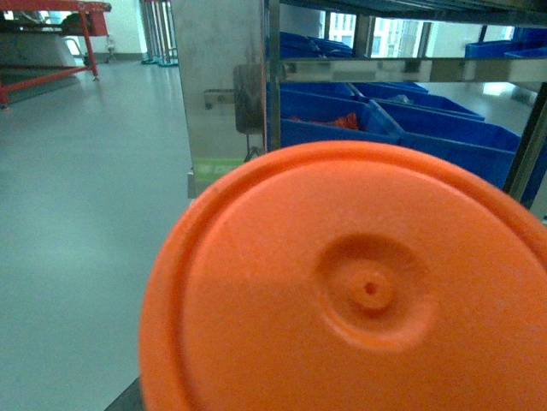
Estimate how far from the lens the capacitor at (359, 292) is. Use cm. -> 6.7 centimeters
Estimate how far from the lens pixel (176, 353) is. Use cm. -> 6.4 centimeters
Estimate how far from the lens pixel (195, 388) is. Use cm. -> 6.2 centimeters
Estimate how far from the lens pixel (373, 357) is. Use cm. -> 6.3 centimeters
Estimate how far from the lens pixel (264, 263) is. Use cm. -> 6.9 centimeters
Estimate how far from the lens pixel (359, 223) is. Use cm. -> 7.1 centimeters
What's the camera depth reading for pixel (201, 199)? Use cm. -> 7.6 centimeters
